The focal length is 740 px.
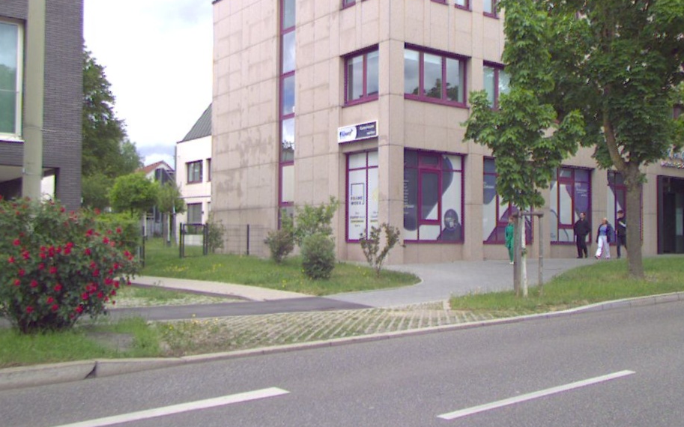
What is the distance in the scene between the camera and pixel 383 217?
23.7 meters

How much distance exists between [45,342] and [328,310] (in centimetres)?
677

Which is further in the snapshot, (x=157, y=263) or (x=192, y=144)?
(x=192, y=144)

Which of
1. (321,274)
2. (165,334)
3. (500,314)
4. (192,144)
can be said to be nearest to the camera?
(165,334)

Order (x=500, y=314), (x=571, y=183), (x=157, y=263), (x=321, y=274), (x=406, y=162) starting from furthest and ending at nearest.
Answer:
(x=571, y=183) → (x=157, y=263) → (x=406, y=162) → (x=321, y=274) → (x=500, y=314)

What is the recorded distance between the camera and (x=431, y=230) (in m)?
25.1

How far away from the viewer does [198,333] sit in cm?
950

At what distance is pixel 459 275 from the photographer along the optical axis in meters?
20.1

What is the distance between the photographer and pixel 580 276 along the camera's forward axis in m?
18.5

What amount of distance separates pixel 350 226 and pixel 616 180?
12.8m

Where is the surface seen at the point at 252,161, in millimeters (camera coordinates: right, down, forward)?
(-3663, -2043, 30263)

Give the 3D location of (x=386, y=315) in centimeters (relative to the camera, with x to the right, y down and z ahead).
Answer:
(72, 161, 1221)

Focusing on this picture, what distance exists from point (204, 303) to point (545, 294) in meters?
6.40

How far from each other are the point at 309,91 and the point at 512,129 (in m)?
13.6

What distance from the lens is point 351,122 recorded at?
2526cm

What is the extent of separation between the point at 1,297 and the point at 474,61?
20.7 m

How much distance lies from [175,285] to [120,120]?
45606 millimetres

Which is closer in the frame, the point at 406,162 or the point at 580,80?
the point at 580,80

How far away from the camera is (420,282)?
18301mm

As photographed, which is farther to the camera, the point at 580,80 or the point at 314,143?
the point at 314,143

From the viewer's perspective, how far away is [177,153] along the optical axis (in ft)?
201

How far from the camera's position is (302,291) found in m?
17.0

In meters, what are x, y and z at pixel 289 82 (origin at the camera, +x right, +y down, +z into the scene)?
(-2.13, -5.10, 30.12)
